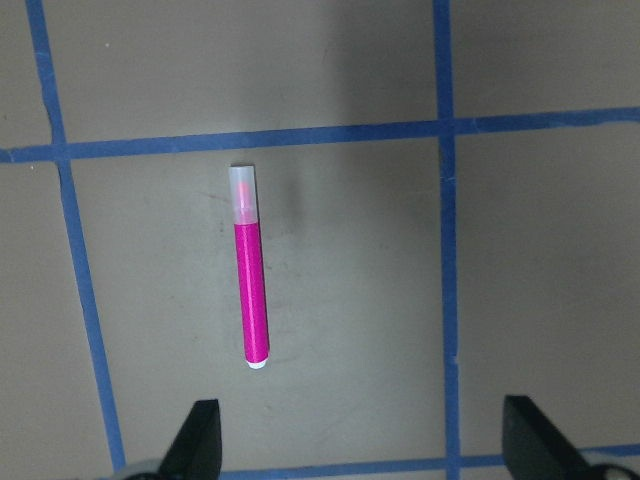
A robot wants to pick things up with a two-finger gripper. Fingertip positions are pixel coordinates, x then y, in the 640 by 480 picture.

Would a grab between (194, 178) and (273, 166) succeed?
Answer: No

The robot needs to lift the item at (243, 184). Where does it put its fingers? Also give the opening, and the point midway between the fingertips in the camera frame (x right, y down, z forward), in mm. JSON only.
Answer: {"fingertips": [[222, 271], [280, 268]], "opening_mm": 38, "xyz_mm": [-47, 19, 304]}

